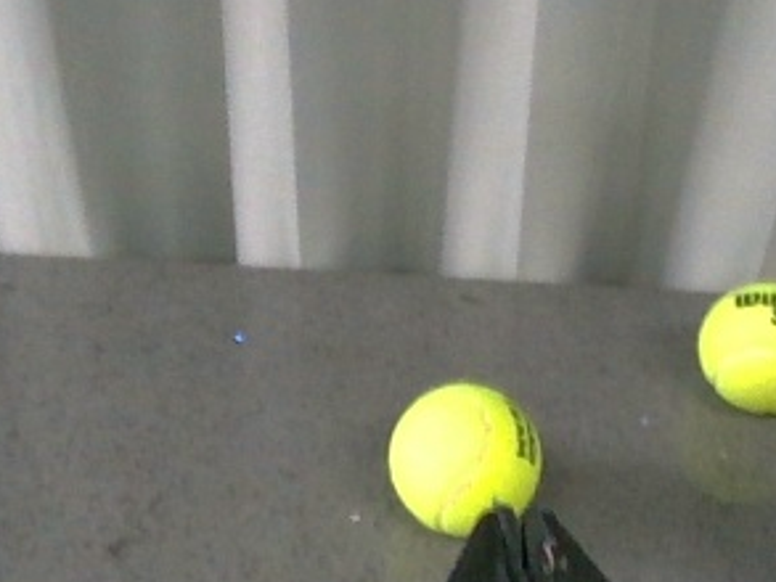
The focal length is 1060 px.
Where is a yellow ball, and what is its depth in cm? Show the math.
Position in the image: (467, 448)
Endpoints: (395, 483), (533, 427)
Size in the image = √((533 − 395)² + (483 − 427)²) = 149 px
True size ≈ 6.4 cm
Distance from the camera = focal length × true size ÷ size in the image = 1060 × 6.4 ÷ 149 = 45.5 cm
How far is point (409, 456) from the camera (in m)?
0.459
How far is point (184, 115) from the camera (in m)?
0.649
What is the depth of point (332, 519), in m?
0.485
